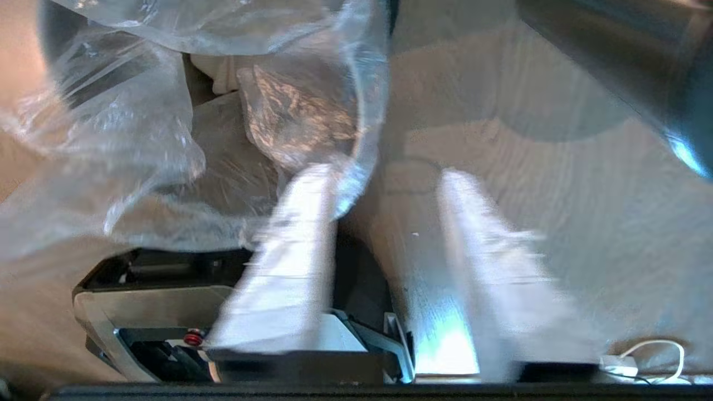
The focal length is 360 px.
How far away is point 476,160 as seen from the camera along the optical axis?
588 mm

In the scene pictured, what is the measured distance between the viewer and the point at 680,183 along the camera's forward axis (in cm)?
59.0

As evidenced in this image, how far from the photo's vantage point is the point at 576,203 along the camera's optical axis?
62.7 centimetres

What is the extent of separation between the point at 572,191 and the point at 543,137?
0.429 feet

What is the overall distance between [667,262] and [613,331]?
23.7cm

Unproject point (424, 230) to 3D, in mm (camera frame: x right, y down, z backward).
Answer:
(130, 57, -711)

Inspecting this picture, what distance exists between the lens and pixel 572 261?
71.9cm

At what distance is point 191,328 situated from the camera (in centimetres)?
49.6

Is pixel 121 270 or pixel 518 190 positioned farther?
pixel 518 190

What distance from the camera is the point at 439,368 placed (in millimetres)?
998

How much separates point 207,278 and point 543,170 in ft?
1.75

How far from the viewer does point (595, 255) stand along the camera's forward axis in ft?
2.31

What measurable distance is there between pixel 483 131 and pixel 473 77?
0.297ft

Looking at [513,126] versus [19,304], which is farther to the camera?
[19,304]

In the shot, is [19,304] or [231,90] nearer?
[231,90]

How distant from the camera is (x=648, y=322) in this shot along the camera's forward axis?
82.0cm

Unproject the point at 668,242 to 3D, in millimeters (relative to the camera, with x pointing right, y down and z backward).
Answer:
(585, 77, -670)
